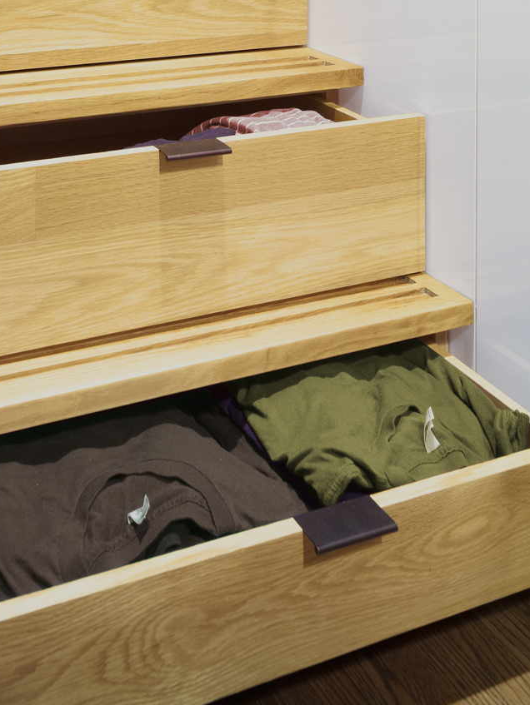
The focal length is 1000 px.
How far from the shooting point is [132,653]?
807 mm

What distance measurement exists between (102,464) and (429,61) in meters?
0.61

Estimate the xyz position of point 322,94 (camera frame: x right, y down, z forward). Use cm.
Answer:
(8, -36, 137)

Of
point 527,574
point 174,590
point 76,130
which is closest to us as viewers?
point 174,590

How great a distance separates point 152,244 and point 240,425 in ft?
0.74

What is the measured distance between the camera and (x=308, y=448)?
1.04 meters

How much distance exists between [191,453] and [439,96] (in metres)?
0.52

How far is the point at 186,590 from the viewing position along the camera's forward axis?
32.1 inches

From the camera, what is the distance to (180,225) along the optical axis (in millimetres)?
1075

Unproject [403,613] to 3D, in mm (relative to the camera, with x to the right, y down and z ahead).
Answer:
(124, 233, 931)

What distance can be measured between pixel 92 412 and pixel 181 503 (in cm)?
14

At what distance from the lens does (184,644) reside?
83 cm

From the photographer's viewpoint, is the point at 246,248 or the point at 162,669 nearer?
the point at 162,669

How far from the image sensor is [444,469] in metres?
1.04

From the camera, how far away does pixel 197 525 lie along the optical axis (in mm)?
954

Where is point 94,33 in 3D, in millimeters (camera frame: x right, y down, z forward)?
(-216, -404, 1223)

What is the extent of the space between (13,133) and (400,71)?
0.62 m

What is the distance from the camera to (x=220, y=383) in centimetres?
114

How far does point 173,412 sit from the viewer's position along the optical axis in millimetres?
1119

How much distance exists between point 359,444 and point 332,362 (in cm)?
16

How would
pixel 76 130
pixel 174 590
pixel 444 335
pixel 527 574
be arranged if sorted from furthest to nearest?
1. pixel 76 130
2. pixel 444 335
3. pixel 527 574
4. pixel 174 590

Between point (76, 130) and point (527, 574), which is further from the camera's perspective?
point (76, 130)

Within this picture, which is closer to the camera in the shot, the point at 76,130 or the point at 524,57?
the point at 524,57
